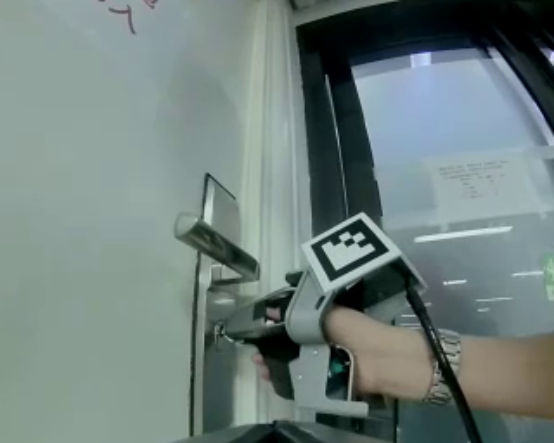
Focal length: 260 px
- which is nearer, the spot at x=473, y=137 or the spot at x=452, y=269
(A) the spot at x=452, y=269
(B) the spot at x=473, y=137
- (A)
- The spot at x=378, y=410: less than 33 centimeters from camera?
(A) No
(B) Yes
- (B)
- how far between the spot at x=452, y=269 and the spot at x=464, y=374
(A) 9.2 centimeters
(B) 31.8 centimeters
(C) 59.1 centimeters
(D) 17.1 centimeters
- (C)
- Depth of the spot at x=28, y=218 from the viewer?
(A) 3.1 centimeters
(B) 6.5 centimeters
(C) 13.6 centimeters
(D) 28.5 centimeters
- (C)
